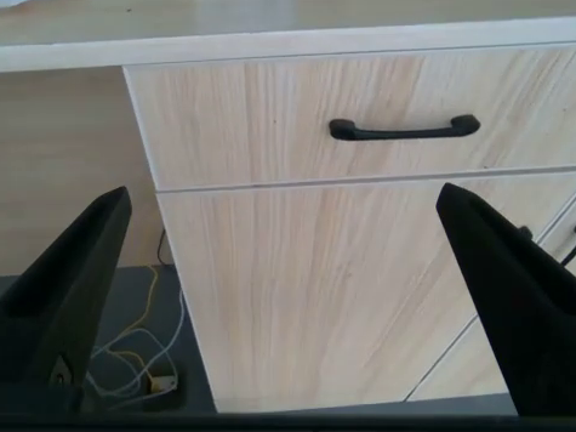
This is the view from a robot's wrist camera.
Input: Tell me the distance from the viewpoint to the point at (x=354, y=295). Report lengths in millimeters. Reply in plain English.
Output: The point at (x=354, y=295) lies at roughly 581 mm from the camera.
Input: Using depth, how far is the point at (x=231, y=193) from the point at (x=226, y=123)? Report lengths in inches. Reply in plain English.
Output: The Euclidean distance from the point at (x=231, y=193) to the point at (x=226, y=123) measures 3.0 in.
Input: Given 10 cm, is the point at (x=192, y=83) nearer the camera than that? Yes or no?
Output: no
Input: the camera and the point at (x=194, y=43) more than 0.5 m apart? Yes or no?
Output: no
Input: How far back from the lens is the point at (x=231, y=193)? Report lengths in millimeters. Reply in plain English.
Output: The point at (x=231, y=193) sits 370 mm from the camera.
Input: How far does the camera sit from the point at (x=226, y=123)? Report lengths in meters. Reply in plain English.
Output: Measured from the camera, the point at (x=226, y=123) is 0.314 m away.
